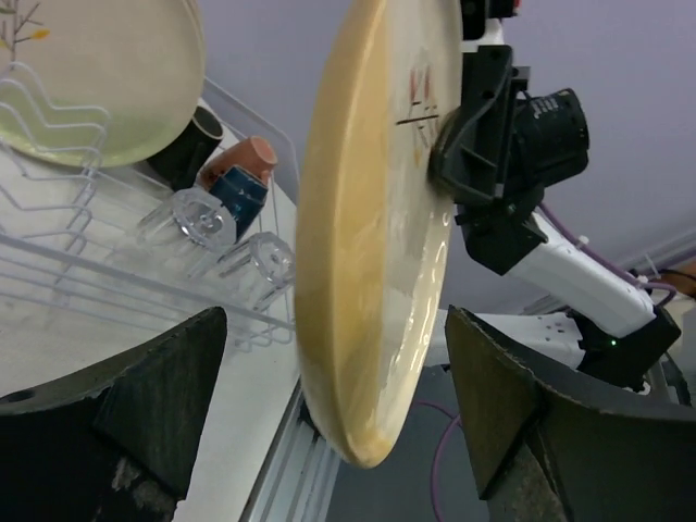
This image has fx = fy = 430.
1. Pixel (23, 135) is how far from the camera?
367 millimetres.
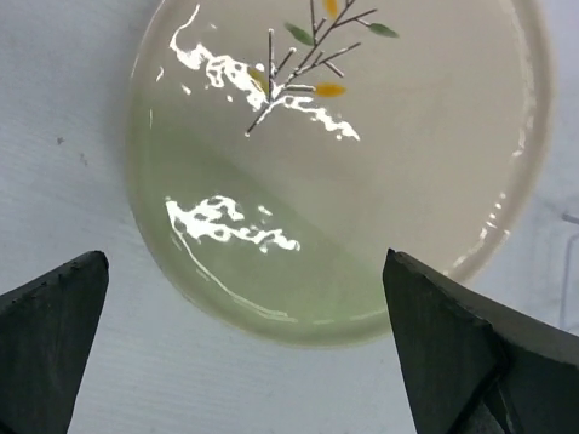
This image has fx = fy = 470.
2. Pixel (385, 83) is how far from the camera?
219 millimetres.
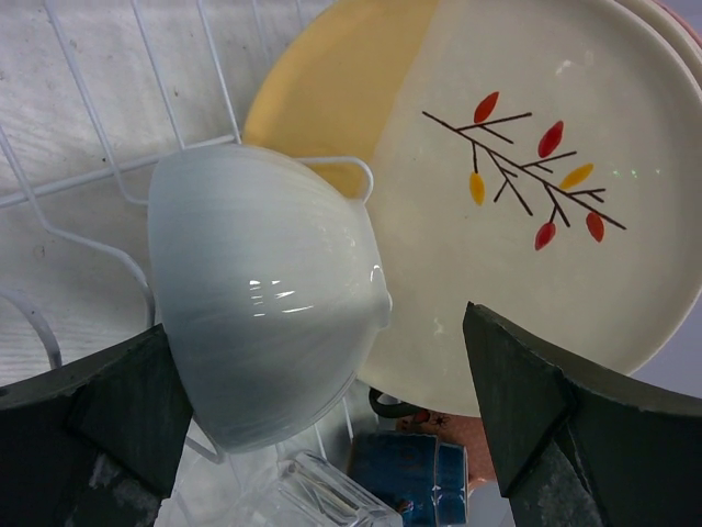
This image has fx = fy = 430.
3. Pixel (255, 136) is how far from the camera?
198 millimetres.
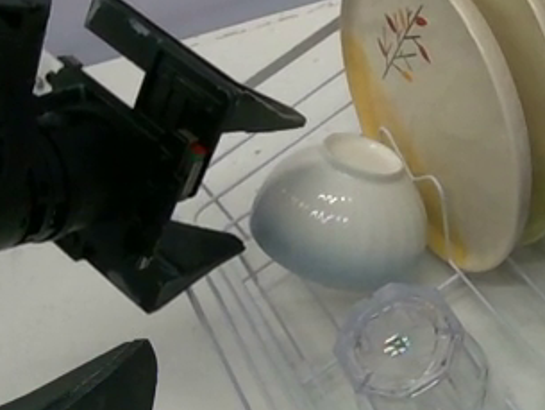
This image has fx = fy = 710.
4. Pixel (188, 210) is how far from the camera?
660 millimetres.
